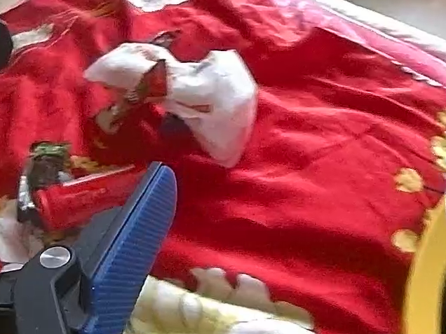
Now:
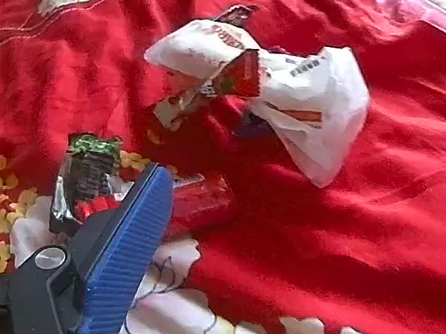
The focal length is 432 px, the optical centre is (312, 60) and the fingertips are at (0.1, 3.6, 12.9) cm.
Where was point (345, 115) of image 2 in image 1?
[231, 103]
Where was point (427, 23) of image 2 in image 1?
[322, 28]
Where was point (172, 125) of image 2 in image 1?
[111, 129]
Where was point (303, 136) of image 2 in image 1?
[199, 122]
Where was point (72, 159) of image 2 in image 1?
[33, 162]
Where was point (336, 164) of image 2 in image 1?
[236, 147]
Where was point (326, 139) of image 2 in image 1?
[219, 124]
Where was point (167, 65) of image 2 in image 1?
[103, 81]
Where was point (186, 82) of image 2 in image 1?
[118, 94]
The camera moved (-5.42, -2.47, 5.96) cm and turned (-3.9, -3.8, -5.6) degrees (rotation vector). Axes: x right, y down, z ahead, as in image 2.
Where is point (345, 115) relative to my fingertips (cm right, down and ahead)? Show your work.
Same point in image 1: (231, 103)
Lens distortion: small
With the camera's turn undone = (231, 103) rotated by (3.9, 3.8, 5.6) degrees = (258, 67)
Parallax in x = 258 - 345 = -87 px
Pixels from centre = 258 - 312 = -54 px
Depth = (focal length * move right - pixels from centre * move ahead) / parallax = (432 * (-5.42) - (-54) * 5.96) / (-87) = (-2341.44 - (-321.84)) / (-87) = -2019.6 / (-87) = 23.2 cm
Right of the camera = (x - centre x) * depth / focal length = (345 - 312) * 23.2 / 432 = 1.8 cm
Down from the camera = (y - centre y) * depth / focal length = (115 - 60) * 23.2 / 432 = 3.0 cm
Offset = (right, down, depth) - fingertips = (1.8, 3.0, 23.2) - (0.1, 3.6, 12.9) = (1.7, -0.6, 10.3) cm
Between the fingers? no
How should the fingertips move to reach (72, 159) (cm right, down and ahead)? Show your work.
Same point in image 1: (33, 162)
Lens distortion: significant, but it mostly cancels in the depth
With the camera's turn undone = (33, 162) rotated by (3.9, 3.8, 5.6) degrees = (68, 103)
Parallax in y = 103 - 159 = -56 px
Pixels from centre = 103 - 60 = 43 px
Depth = (focal length * move down - pixels from centre * move ahead) / parallax = (432 * (-2.47) - 43 * 5.96) / (-56) = (-1067.04 - 256.28) / (-56) = -1323.32 / (-56) = 23.6 cm
Right of the camera ~ -15.1 cm
Down from the camera ~ 6.3 cm
Offset = (right, down, depth) - fingertips = (-15.1, 6.3, 23.6) - (0.1, 3.6, 12.9) = (-15.2, 2.7, 10.7) cm
Between the fingers? no
